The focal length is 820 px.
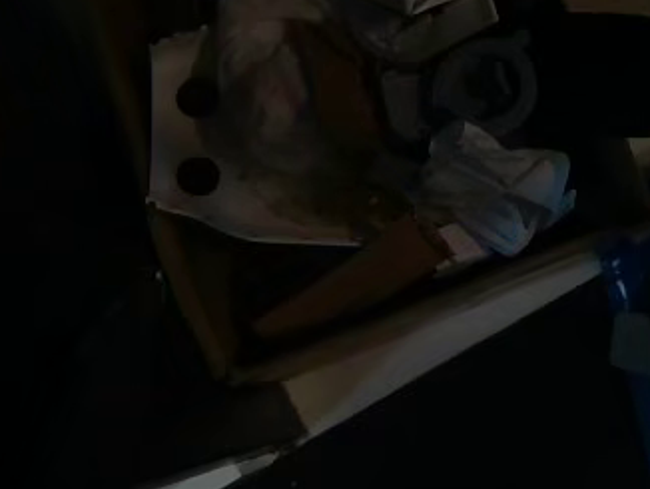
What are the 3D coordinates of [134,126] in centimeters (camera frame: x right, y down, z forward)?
(-12.2, -7.4, 51.5)

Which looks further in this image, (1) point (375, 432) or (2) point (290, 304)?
(1) point (375, 432)

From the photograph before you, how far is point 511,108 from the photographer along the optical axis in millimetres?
471

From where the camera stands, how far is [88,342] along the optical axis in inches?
3.38

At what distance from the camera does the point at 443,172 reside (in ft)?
1.506

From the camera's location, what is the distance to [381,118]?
47.9cm

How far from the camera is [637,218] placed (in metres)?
0.459

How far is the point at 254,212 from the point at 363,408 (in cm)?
21.5

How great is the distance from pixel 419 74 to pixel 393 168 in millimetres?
65

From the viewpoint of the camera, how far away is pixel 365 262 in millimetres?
490

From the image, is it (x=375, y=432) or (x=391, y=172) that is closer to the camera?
(x=391, y=172)

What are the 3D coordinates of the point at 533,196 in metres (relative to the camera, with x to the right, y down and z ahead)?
(0.124, -0.028, 0.482)

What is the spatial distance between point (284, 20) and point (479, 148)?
162 millimetres

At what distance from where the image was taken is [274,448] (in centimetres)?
61.7

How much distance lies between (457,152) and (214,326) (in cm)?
18.0

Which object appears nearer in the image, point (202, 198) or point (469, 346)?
point (202, 198)

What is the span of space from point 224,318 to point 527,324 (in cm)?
24.4

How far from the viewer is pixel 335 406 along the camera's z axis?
65.2 centimetres

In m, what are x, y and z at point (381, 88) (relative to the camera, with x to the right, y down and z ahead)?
(0.033, -0.093, 0.481)

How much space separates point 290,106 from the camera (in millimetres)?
478

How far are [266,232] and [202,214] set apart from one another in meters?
0.041
